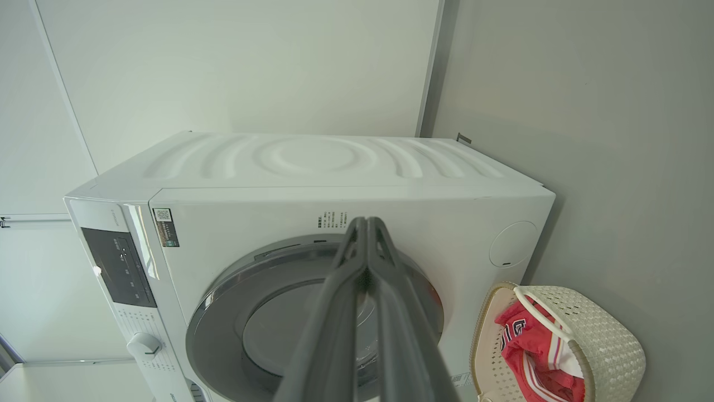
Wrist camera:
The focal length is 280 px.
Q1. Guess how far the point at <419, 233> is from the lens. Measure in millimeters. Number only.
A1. 352

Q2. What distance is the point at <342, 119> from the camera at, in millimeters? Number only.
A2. 726

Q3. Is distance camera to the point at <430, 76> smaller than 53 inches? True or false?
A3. true

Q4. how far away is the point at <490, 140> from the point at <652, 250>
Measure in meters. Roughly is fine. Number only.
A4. 0.32

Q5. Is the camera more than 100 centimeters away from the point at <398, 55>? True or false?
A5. false

